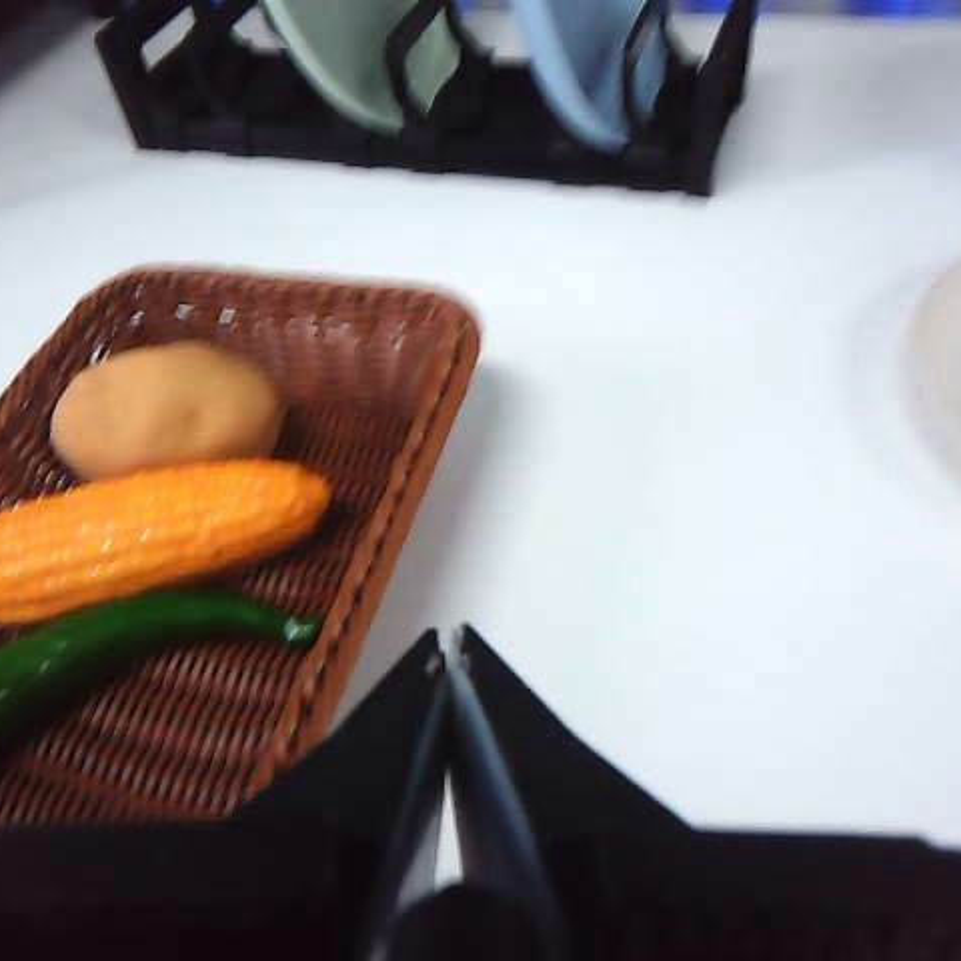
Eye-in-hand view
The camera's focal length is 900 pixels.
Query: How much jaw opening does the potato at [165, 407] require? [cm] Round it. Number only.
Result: 5
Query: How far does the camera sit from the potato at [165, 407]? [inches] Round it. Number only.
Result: 14
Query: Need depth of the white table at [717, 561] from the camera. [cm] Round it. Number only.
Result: 37
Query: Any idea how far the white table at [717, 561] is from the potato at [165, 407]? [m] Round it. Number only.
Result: 0.23
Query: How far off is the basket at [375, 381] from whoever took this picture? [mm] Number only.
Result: 423
